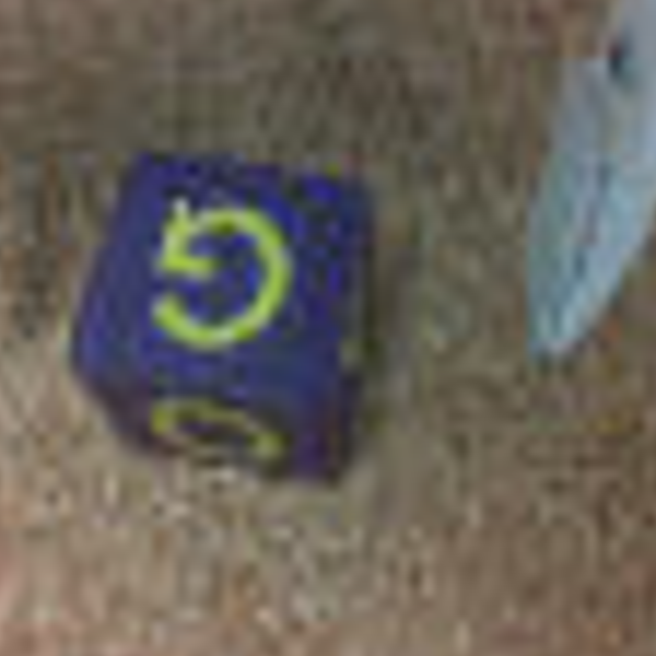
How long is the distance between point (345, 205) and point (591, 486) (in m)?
0.056

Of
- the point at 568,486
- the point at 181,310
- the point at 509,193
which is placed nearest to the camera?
the point at 181,310

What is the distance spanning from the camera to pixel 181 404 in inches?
6.34

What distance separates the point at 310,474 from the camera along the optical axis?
0.180 meters

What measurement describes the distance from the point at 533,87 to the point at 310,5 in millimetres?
43

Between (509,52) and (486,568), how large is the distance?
0.090m

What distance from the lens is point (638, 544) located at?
17.9 centimetres

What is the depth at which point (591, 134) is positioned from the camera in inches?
6.27

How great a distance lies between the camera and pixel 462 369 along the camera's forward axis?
0.628 ft

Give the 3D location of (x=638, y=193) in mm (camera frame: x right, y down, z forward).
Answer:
(39, -17, 156)

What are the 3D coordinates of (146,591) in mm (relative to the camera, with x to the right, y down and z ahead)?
(-26, 38, 180)

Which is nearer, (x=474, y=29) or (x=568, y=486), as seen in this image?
(x=568, y=486)

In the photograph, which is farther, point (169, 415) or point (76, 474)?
point (76, 474)

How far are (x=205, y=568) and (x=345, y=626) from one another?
0.022 meters

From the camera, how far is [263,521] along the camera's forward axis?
18.3 cm

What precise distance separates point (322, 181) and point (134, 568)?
6.4 centimetres

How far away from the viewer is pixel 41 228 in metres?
0.206

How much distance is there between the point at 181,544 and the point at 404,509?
33 mm

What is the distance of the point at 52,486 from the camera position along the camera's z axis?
0.614ft

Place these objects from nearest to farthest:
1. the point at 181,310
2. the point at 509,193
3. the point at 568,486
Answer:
the point at 181,310
the point at 568,486
the point at 509,193

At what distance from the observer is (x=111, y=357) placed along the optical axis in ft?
0.516

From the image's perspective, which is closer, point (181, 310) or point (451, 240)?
point (181, 310)

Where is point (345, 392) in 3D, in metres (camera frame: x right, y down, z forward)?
(0.002, 0.009, 0.169)
